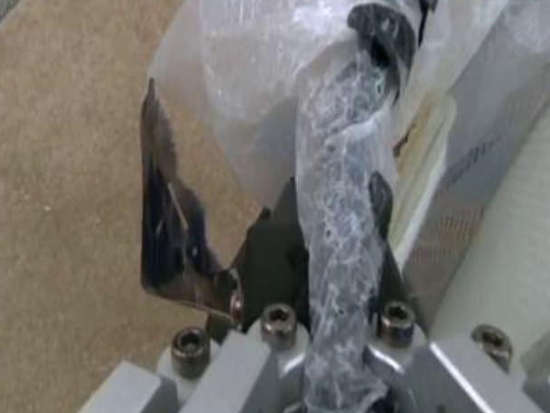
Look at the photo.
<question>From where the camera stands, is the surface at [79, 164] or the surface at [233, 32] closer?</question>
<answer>The closer one is the surface at [233, 32].</answer>
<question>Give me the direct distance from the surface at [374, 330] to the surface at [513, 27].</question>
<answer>Just about 109 mm.</answer>
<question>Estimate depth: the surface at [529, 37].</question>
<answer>Around 160 mm.</answer>
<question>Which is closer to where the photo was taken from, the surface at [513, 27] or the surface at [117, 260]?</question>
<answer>That's the surface at [513, 27].</answer>
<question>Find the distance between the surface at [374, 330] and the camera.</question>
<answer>I'd estimate 102 mm.</answer>
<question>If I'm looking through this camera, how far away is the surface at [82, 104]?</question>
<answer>Somewhere near 426 mm.</answer>
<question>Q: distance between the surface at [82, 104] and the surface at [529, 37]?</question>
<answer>About 387 mm apart.</answer>
